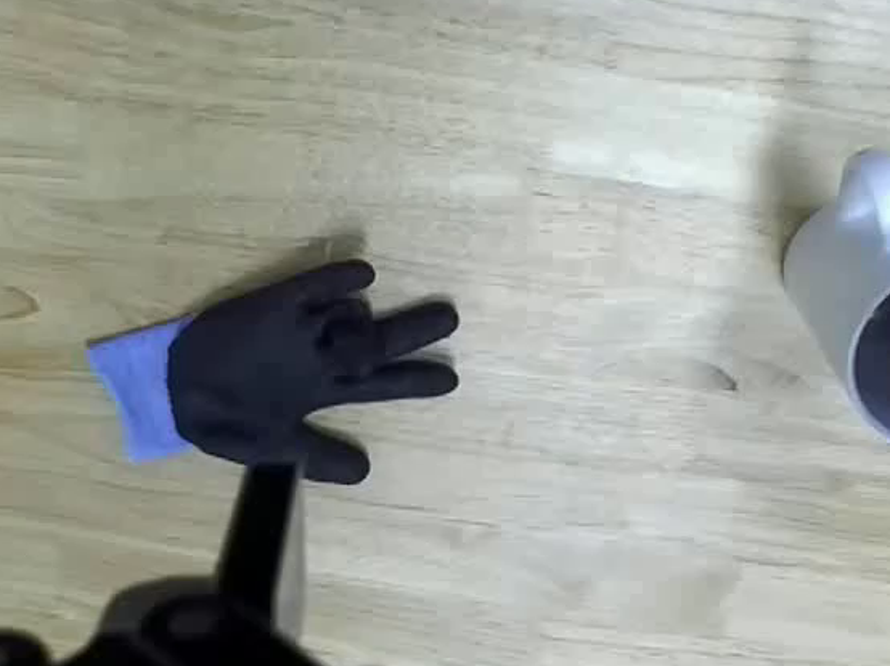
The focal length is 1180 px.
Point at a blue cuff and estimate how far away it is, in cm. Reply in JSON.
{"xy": [142, 392], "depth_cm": 62.8}
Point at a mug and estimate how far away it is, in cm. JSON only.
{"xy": [855, 268], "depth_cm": 50.5}
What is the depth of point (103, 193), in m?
0.595
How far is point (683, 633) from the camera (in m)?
0.688
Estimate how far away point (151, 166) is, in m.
0.588
